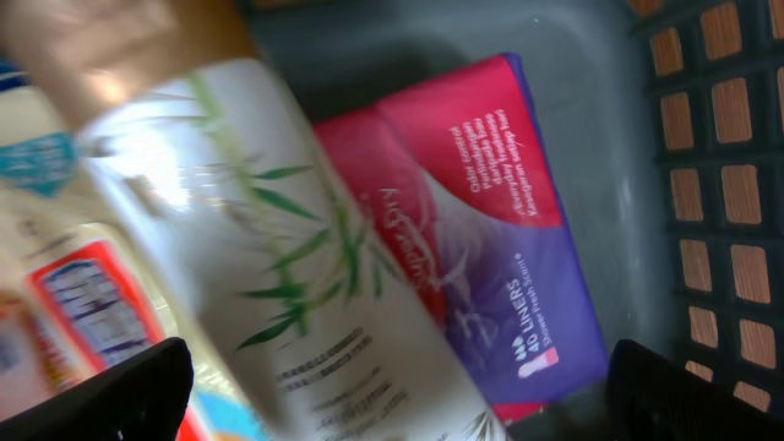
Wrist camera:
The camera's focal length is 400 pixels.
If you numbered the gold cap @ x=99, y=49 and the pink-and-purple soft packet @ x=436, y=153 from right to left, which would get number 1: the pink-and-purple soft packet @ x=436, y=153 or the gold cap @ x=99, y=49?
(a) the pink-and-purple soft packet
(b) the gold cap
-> (a)
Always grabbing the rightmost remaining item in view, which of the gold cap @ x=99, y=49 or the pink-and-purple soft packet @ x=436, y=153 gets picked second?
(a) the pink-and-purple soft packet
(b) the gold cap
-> (b)
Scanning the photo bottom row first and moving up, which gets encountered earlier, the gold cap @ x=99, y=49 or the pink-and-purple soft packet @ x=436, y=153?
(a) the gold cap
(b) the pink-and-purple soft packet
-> (b)
